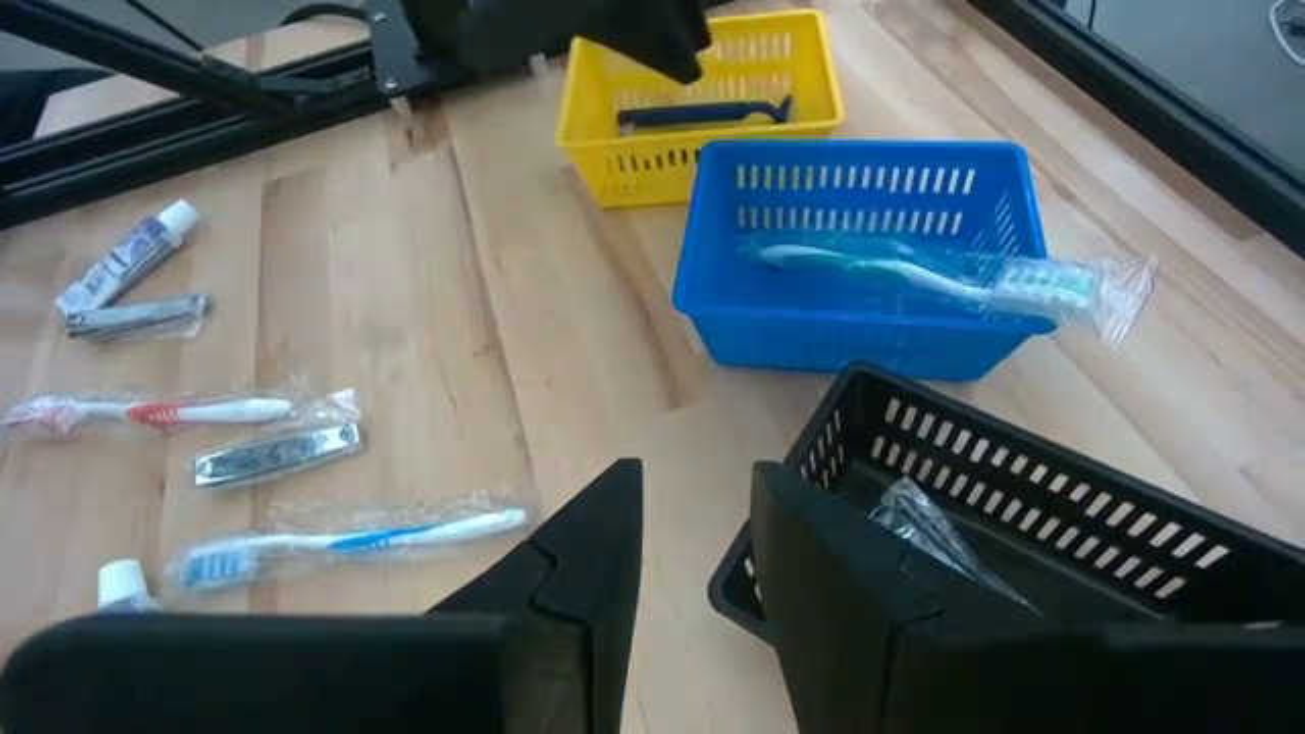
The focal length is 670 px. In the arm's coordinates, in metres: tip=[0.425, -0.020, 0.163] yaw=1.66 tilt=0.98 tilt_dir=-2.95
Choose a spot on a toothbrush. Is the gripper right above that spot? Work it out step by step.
Toothbrush: at (219, 563)
Where the gripper would land: (742, 686)
Gap right in the picture ~ -0.229 m
Gap up in the picture ~ 0.052 m
Picture right, in the arm's axes = (cos(yaw), sin(yaw)) = (cos(1.66), sin(1.66)) = (-0.089, 0.996)
Picture up, in the arm's axes = (-sin(yaw), cos(yaw)) = (-0.996, -0.089)
Move = gap right * picture right + gap up * picture up = -0.229 * (-0.089, 0.996) + 0.052 * (-0.996, -0.089) = (-0.031, -0.233) m
Target = tip + move = (0.425, -0.020) + (-0.031, -0.233) = (0.394, -0.253) m
Length of the move = sqrt((-0.031)**2 + (-0.233)**2) = 0.235 m
Lined up (within 0.02 m)? 0.235 >= 0.02, so no
